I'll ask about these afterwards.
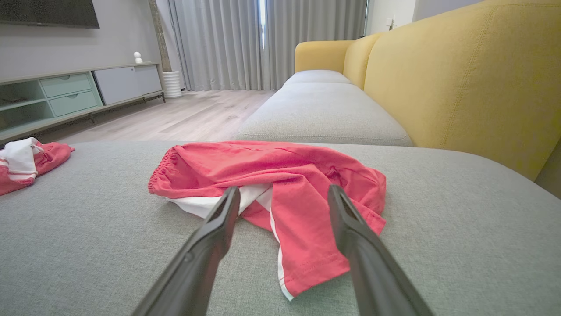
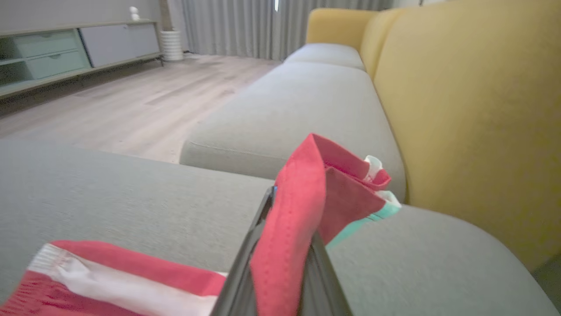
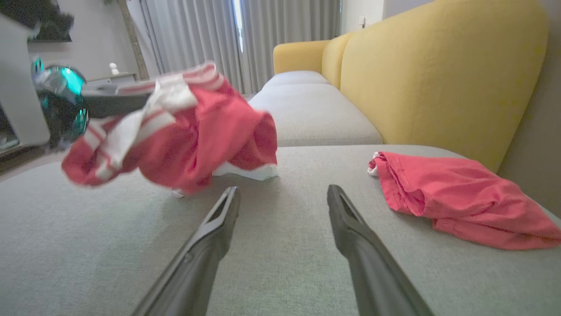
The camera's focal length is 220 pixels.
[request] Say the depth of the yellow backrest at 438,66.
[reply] 495 millimetres
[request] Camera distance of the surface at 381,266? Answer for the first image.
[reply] 65 millimetres
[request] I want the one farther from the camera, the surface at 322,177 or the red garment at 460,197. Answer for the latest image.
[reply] the surface at 322,177
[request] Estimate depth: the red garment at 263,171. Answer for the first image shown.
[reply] 240 millimetres
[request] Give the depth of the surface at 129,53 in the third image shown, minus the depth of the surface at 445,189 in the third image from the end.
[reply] 2637 millimetres
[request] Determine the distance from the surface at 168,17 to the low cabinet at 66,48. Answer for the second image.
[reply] 1508 millimetres
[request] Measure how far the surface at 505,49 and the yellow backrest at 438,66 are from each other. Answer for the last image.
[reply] 141 millimetres
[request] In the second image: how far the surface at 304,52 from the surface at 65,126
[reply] 1734 millimetres
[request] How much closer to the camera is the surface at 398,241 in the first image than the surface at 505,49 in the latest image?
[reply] 227 millimetres
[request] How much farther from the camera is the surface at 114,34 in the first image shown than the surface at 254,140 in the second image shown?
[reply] 1879 millimetres
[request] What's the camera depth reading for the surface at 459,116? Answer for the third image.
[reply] 526 millimetres
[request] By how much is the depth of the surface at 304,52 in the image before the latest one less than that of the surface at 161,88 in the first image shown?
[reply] 1078 millimetres
